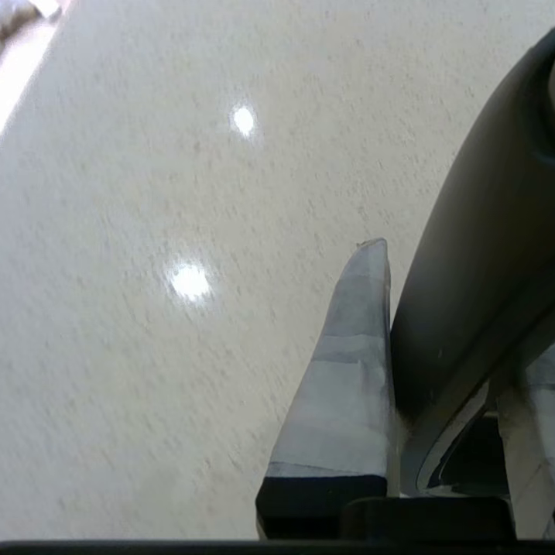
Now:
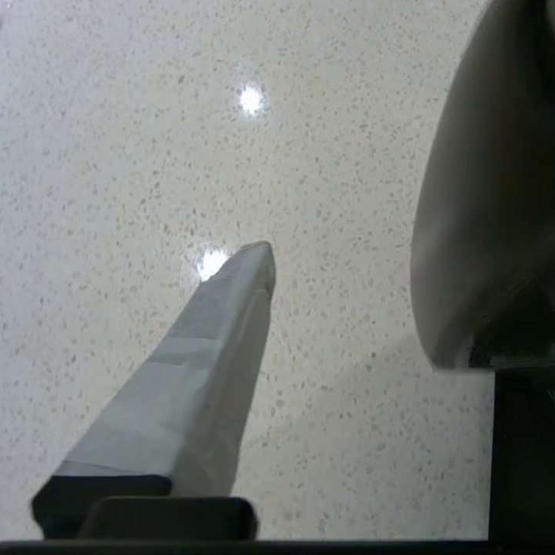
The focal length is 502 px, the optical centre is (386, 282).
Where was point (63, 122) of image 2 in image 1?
[81, 175]
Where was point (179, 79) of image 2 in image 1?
[194, 146]
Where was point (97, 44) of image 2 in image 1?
[120, 104]
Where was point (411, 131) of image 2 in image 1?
[400, 217]
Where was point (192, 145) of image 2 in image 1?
[200, 210]
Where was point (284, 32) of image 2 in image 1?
[294, 113]
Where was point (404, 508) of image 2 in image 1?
out of view
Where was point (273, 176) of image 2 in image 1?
[273, 247]
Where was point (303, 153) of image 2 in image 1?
[301, 228]
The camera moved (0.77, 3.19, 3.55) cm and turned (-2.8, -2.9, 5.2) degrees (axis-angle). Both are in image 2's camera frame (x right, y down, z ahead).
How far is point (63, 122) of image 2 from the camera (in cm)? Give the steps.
In image 1: (81, 175)
Lens distortion: small
Without the rotation = (81, 175) rotated by (2.8, 2.9, -5.2) degrees = (103, 179)
Parallax in y = 179 - 122 = 57 px
Pixels from centre = 179 - 282 = -103 px
Depth = (focal length * move down - pixels from centre * move ahead) / parallax = (502 * 3.19 - (-103) * 3.55) / 57 = (1601.38 - (-365.65)) / 57 = 1967.03 / 57 = 34.5 cm
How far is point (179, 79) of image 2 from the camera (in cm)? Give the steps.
In image 1: (194, 146)
Lens distortion: small
Without the rotation = (194, 146) rotated by (2.8, 2.9, -5.2) degrees = (208, 139)
Parallax in y = 139 - 79 = 60 px
Pixels from centre = 139 - 282 = -143 px
Depth = (focal length * move down - pixels from centre * move ahead) / parallax = (502 * 3.19 - (-143) * 3.55) / 60 = (1601.38 - (-507.65)) / 60 = 2109.03 / 60 = 35.2 cm
